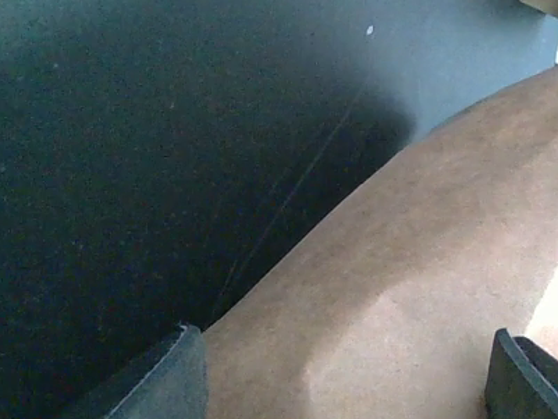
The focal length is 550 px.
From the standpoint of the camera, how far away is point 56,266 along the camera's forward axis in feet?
0.374

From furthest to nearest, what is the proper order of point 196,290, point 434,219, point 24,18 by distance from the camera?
point 196,290 > point 434,219 > point 24,18

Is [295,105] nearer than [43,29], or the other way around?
[43,29]

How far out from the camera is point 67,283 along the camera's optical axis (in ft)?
0.386

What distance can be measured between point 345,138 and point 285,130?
43 millimetres

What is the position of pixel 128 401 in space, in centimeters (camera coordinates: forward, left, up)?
(7.1, 1.8, -2.4)

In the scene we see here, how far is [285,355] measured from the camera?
102 millimetres

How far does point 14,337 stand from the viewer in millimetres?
111

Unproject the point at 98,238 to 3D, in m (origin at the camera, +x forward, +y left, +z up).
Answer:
(0.120, 0.038, -0.006)

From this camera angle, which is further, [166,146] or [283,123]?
[283,123]

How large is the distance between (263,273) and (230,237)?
26 millimetres

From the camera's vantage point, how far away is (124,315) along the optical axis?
13.4 centimetres

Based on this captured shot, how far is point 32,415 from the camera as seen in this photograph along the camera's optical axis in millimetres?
121

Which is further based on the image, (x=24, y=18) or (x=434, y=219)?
(x=434, y=219)

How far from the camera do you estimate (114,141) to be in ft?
0.380

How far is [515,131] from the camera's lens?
13.1 cm

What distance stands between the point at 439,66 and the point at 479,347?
0.202m

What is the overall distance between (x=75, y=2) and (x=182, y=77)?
1.23 inches

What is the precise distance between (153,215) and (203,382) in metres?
0.046

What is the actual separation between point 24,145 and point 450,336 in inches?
3.30

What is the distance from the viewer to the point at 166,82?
122 millimetres

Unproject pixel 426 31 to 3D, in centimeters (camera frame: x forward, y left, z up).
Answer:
(24.1, -6.8, 8.2)

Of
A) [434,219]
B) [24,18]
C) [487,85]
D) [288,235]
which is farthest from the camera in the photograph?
[487,85]
